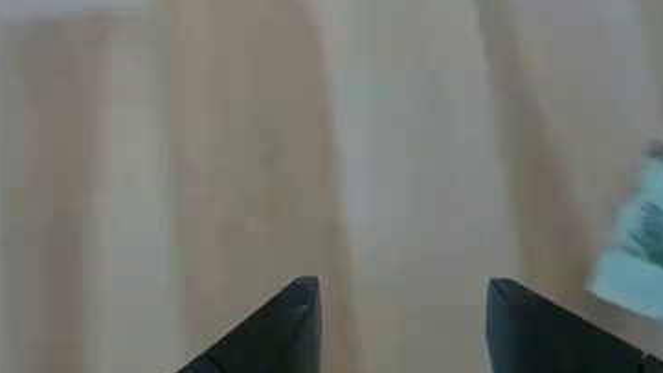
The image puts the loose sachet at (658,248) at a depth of 14.7 cm.
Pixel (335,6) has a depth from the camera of 16.1 cm.
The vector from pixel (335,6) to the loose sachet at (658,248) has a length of 10.5 cm.
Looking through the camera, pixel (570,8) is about 16.3 cm away.
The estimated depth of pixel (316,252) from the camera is 15.1 cm.
